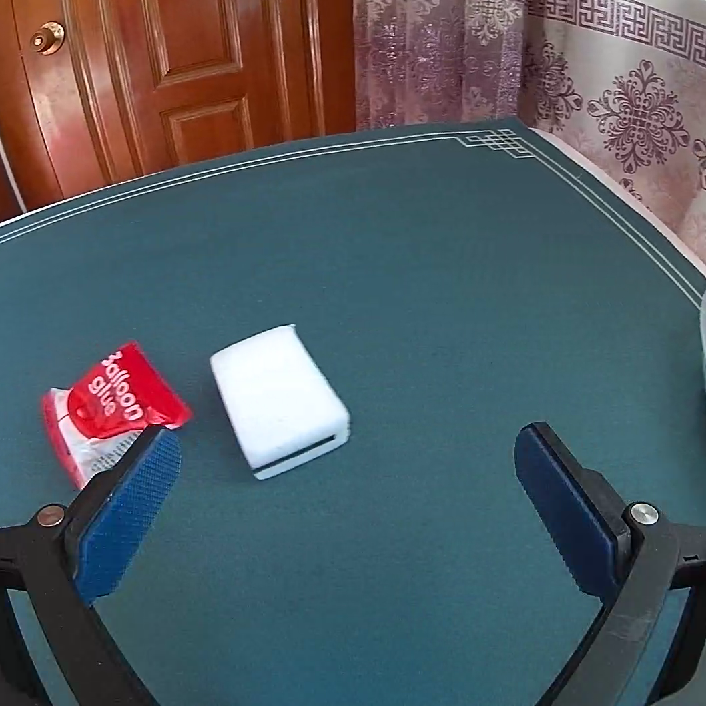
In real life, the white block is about 63 mm long.
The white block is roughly 45 mm across.
